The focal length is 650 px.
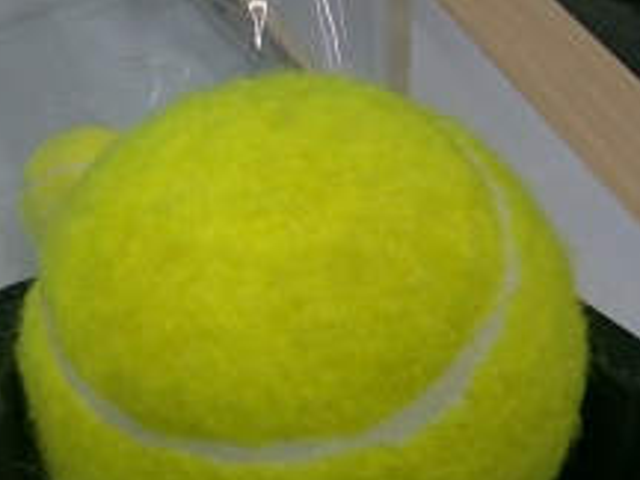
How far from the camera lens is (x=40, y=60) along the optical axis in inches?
14.74

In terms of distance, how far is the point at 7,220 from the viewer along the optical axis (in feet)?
1.02

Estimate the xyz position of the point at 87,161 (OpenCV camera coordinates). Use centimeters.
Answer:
(-9.6, -3.3, 25.8)

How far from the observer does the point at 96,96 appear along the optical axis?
36.4 cm

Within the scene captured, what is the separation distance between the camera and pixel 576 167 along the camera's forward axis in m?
0.38

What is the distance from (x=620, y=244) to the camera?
13.82 inches

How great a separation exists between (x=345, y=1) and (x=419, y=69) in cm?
7.2

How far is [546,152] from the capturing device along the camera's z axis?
38.1 cm

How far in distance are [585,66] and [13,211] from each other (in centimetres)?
37.0

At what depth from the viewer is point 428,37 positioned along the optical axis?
0.43 meters

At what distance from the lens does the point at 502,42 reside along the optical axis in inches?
18.14

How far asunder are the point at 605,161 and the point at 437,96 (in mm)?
107

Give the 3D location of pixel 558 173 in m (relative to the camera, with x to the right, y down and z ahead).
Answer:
(0.126, -0.035, 0.373)

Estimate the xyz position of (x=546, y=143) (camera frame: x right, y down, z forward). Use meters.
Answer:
(0.124, -0.053, 0.385)

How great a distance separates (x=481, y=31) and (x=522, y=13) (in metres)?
0.04

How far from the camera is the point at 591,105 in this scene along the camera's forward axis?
1.432 ft
